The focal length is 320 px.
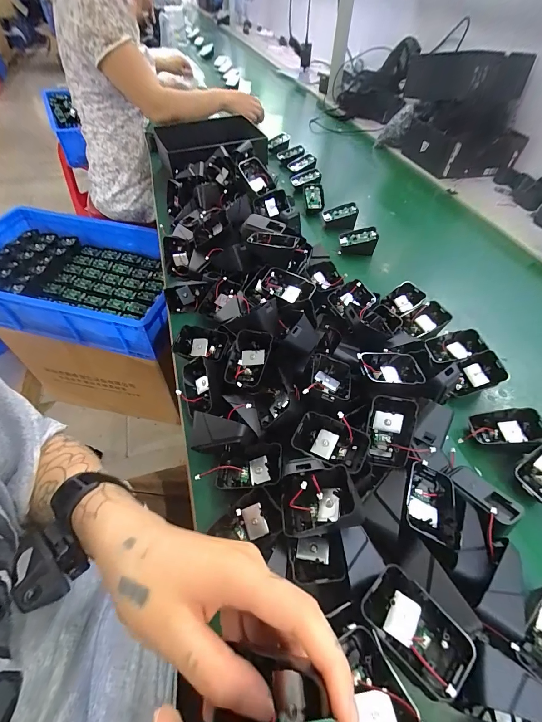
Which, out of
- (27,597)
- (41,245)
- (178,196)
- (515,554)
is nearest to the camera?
(27,597)

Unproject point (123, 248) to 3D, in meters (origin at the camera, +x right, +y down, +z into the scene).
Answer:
(-0.479, -0.366, 1.028)

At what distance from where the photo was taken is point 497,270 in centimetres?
67.7

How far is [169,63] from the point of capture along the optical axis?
1.360 meters

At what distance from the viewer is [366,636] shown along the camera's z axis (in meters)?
0.224

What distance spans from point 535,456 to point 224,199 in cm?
60.7

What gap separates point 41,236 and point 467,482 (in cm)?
128.8

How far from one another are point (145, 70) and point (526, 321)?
116.9 centimetres

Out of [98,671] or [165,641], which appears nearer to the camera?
[165,641]

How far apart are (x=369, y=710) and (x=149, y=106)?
49.29 inches

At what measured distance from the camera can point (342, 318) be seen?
1.378 ft

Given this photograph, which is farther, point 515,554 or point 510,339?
point 510,339

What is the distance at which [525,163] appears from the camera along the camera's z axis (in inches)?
34.53

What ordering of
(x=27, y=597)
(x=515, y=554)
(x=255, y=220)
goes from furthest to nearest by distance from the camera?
(x=255, y=220), (x=515, y=554), (x=27, y=597)

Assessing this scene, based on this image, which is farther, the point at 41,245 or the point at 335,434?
the point at 41,245

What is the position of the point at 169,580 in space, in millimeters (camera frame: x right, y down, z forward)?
(-55, 118, 170)

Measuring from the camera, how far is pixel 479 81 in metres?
0.840

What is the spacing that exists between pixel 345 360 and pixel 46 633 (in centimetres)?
36.3

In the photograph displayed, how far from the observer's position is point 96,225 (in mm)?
1022

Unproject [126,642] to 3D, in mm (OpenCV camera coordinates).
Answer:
(-129, 253, 284)

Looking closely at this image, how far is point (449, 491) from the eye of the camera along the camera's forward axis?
30.2 cm

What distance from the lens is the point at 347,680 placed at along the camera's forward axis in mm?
139

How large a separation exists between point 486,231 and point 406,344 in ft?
1.552
